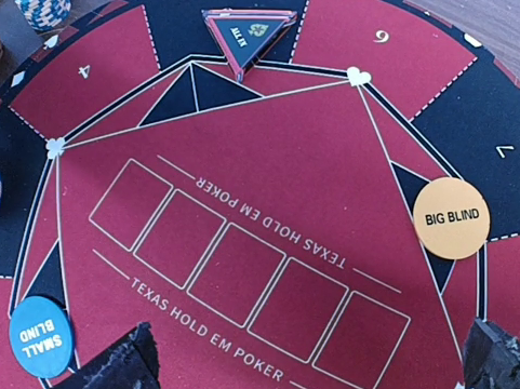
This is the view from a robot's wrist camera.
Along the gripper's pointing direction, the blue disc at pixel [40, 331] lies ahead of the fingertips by 0.036 metres.
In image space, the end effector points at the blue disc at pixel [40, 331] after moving down.
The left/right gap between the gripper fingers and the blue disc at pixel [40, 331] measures 0.154 metres left.
